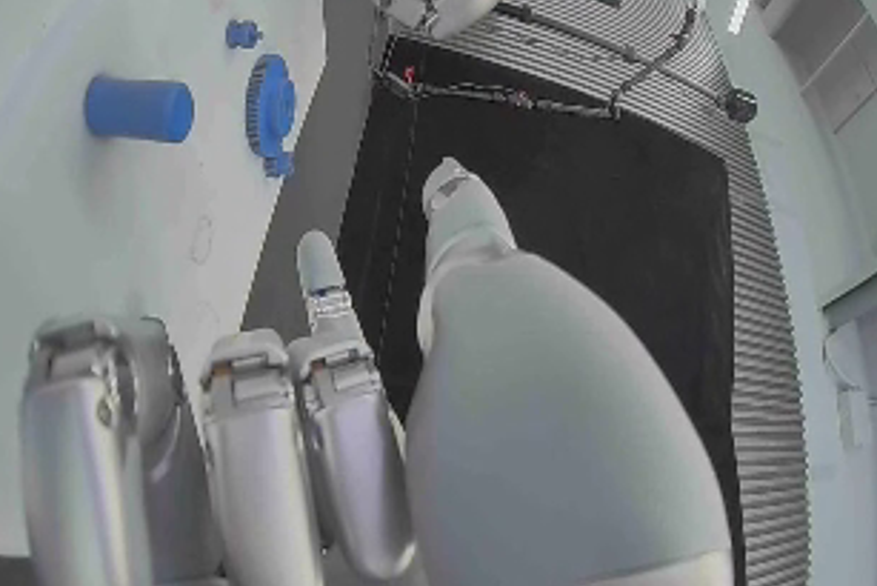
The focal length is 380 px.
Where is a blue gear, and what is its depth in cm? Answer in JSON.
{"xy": [272, 101], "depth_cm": 24.3}
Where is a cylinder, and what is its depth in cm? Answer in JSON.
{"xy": [138, 110], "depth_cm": 9.0}
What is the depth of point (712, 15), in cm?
208.6
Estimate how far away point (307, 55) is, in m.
0.328
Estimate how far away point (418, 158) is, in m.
1.019
